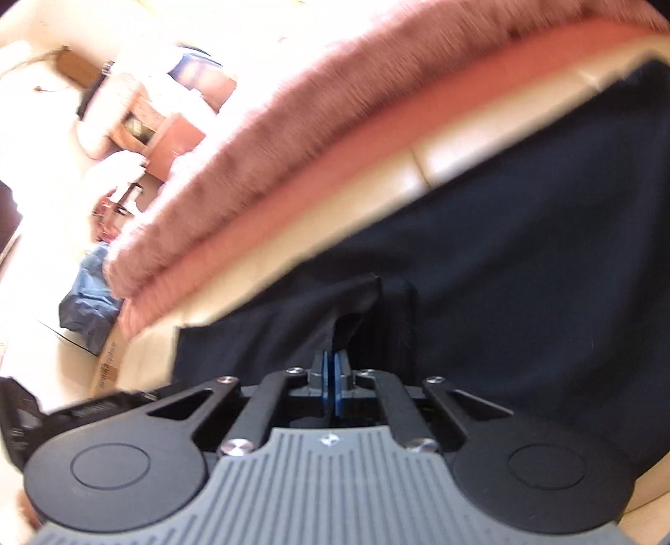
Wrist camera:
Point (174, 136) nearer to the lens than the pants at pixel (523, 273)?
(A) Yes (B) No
B
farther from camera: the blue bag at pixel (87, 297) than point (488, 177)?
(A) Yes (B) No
A
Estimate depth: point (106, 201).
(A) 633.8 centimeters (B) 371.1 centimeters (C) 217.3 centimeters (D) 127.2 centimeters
D
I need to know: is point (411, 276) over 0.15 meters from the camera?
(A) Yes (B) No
A
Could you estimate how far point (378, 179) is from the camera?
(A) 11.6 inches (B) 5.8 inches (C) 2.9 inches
A
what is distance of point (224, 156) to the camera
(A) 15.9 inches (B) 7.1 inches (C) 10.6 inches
A
